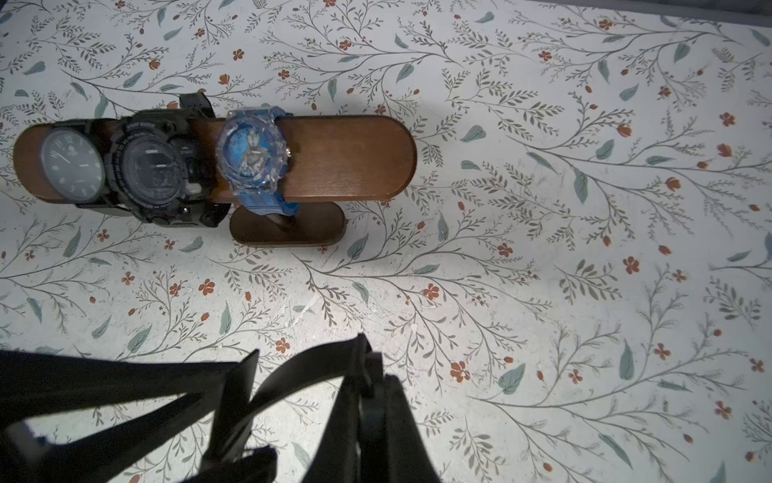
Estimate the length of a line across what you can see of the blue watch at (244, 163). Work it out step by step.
Real size ≈ 3.8 cm
Edges: (217, 166), (287, 160)
Size in the image = √((287 - 217)² + (166 - 160)²) = 70 px
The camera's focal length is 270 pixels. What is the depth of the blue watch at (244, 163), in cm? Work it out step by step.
Depth = focal length × real size / size in the image = 270 × 3.8 / 70 = 14.7 cm
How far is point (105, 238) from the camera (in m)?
0.316
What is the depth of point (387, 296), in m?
0.288
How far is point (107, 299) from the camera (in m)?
0.299
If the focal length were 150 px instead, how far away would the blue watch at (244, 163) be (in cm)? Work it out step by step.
Depth = focal length × real size / size in the image = 150 × 3.8 / 70 = 8.1 cm
